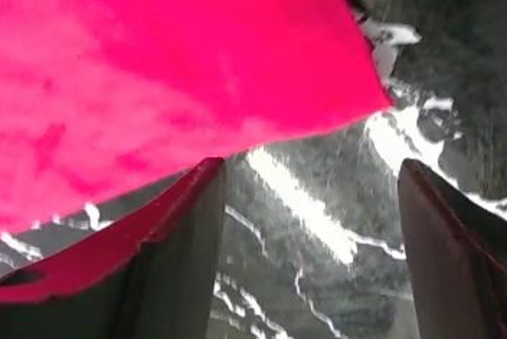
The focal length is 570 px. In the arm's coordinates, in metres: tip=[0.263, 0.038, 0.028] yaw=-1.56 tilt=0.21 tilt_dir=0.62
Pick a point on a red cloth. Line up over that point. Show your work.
Red cloth: pixel (98, 6)
Where the gripper would land: (319, 118)
Offset right in the picture ≈ -0.057 m
Offset up in the picture ≈ 0.036 m
Picture right, in the arm's axes = (cos(yaw), sin(yaw)) = (cos(-1.56), sin(-1.56)) = (0.011, -1.000)
Picture up, in the arm's axes = (-sin(yaw), cos(yaw)) = (1.000, 0.011)
Move = offset right * picture right + offset up * picture up = -0.057 * (0.011, -1.000) + 0.036 * (1.000, 0.011) = (0.035, 0.057) m
New position = tip + move = (0.263, 0.038) + (0.035, 0.057) = (0.298, 0.095) m
Distance to move = sqrt(0.035^2 + 0.057^2) = 0.067 m
Lined up before moving (within 0.02 m)? 0.067 >= 0.02, so no
